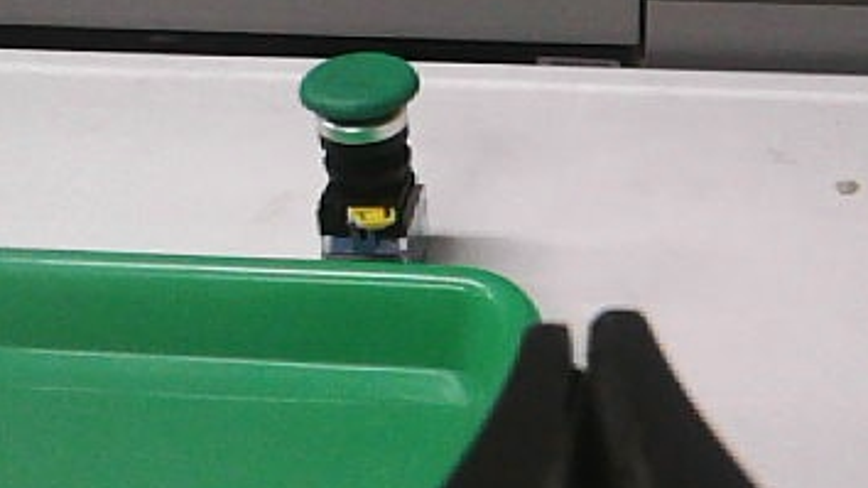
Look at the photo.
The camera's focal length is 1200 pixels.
offset from gripper axis to the green tray @ (94, 474)	139 mm left / 153 mm down
depth of the green button @ (366, 84)	387 mm
the green button @ (366, 84) horizontal side vs hand	left
the green tray @ (94, 474) along-axis offset from the jaw tips	182 mm
